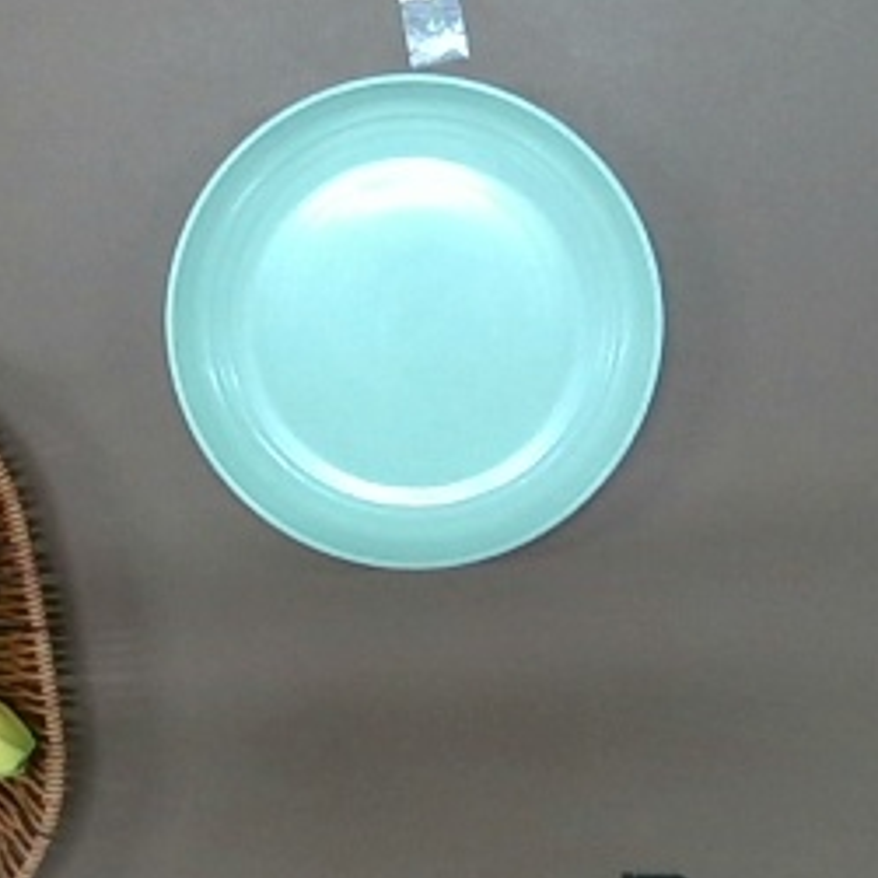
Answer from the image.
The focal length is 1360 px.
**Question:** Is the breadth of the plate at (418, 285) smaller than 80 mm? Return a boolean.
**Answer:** False

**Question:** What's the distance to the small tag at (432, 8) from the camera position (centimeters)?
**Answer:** 54.8 cm

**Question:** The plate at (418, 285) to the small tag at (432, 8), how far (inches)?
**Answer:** 4.4 in

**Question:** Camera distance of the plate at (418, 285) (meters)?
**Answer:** 0.556 m

